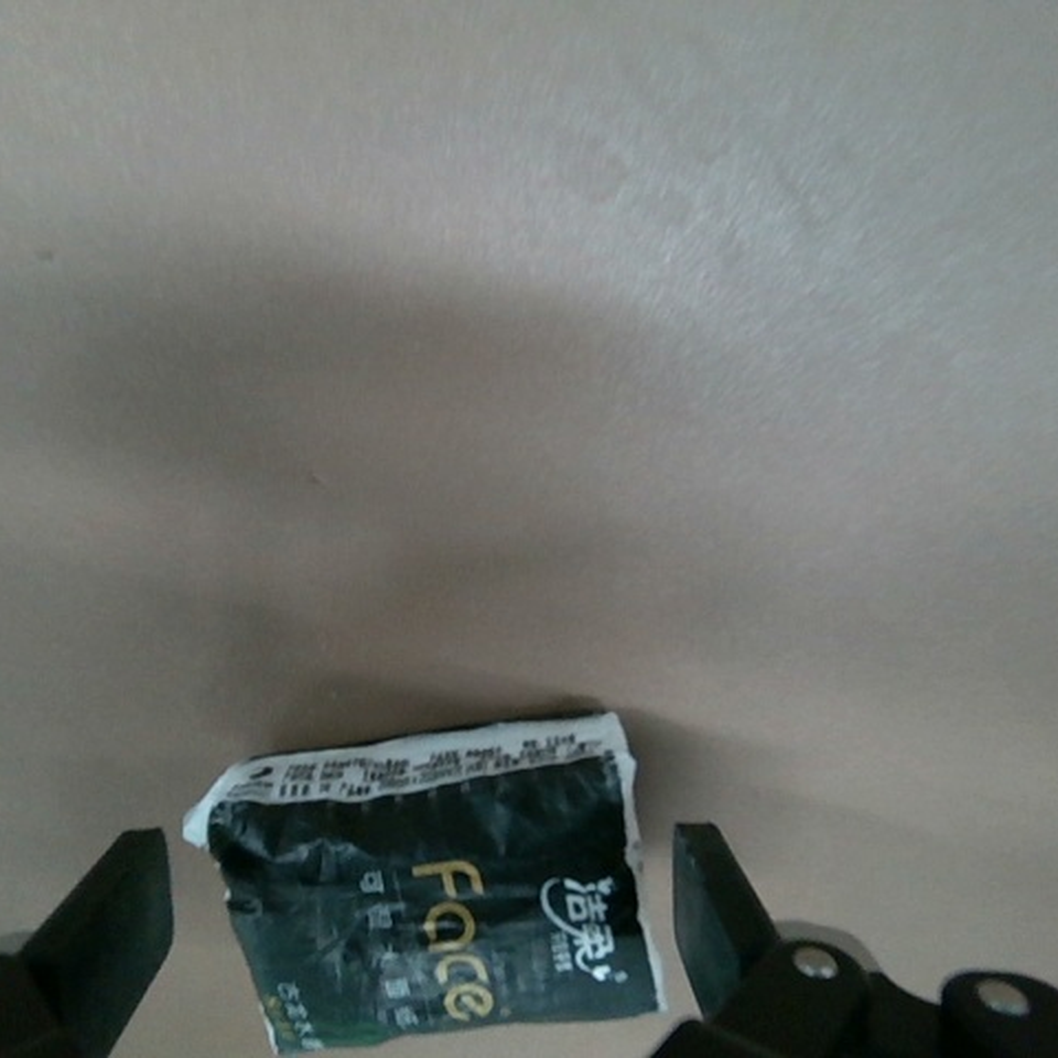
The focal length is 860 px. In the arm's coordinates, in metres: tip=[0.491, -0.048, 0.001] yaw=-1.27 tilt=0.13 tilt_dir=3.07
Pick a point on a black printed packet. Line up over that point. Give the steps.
Black printed packet: pixel (433, 904)
Spot straight below the gripper: (423, 842)
Error right in the picture: about 0.004 m
Error up in the picture: about 0.003 m
Picture right, in the arm's axes = (cos(yaw), sin(yaw)) = (cos(-1.27), sin(-1.27)) = (0.296, -0.955)
Picture up, in the arm's axes = (-sin(yaw), cos(yaw)) = (0.955, 0.296)
Move = error right * picture right + error up * picture up = 0.004 * (0.296, -0.955) + 0.003 * (0.955, 0.296) = (0.004, -0.003) m
Target = tip + move = (0.491, -0.048) + (0.004, -0.003) = (0.495, -0.051) m
Length of the move = sqrt(0.004^2 + (-0.003)^2) = 0.005 m
Lined up already (within 0.02 m)? 0.005 < 0.02, so yes
